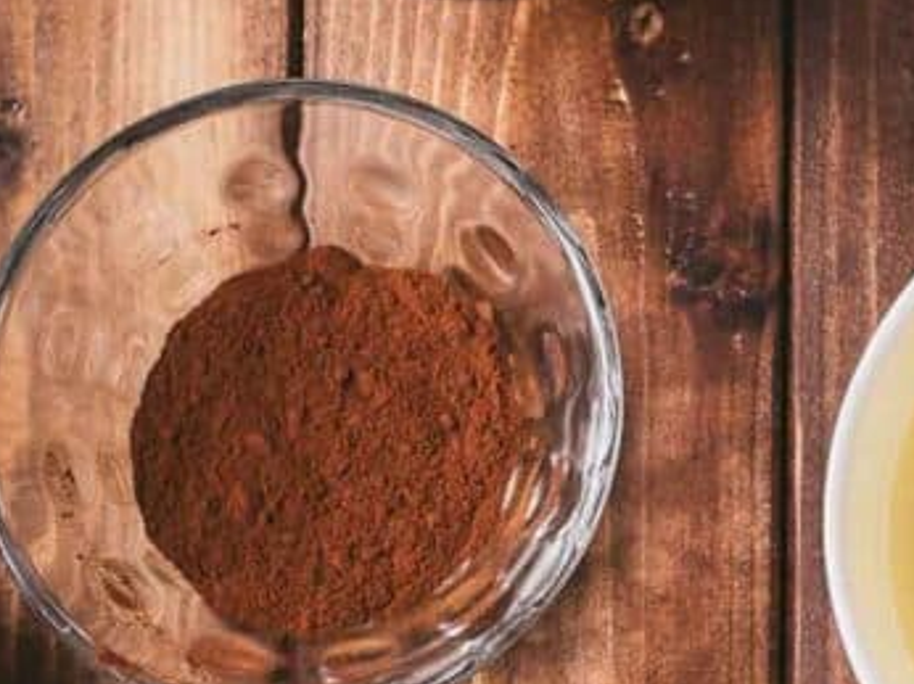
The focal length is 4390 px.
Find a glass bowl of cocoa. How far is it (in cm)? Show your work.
Pixel: (291, 402)
Edges: (19, 587), (563, 220)
Size in the image = sqrt((563 - 19)^2 + (587 - 220)^2) = 656 px
Real size: about 9.4 cm
Depth = focal length * real size / size in the image = 4390 * 9.4 / 656 = 62.9 cm
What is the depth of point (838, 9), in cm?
63.8
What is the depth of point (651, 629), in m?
0.635
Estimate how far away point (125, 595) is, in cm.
63.1
